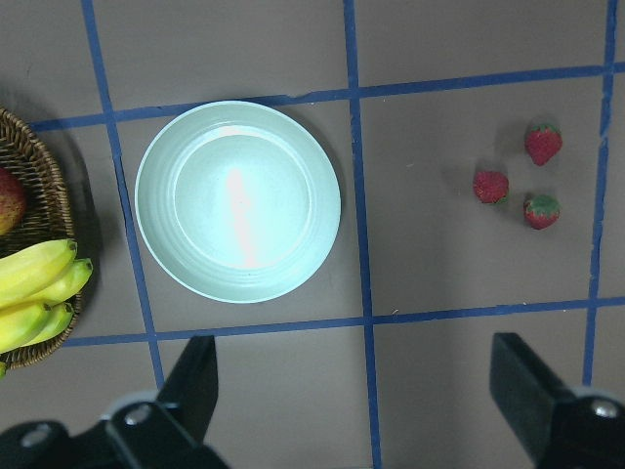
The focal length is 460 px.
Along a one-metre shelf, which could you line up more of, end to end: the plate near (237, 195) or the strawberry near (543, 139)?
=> the strawberry
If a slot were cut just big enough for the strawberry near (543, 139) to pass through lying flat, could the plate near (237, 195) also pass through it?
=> no
